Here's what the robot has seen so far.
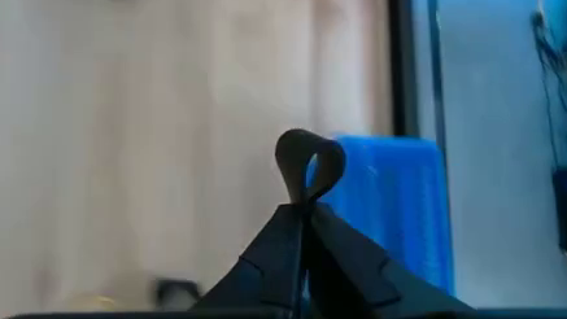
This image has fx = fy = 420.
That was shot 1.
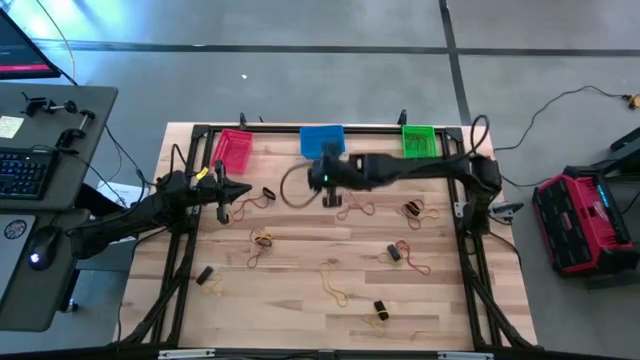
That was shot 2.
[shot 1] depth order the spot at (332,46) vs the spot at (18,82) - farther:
the spot at (332,46)
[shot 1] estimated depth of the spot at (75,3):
0.25 m
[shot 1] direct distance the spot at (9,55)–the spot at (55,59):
0.02 m
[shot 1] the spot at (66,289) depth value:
0.23 m
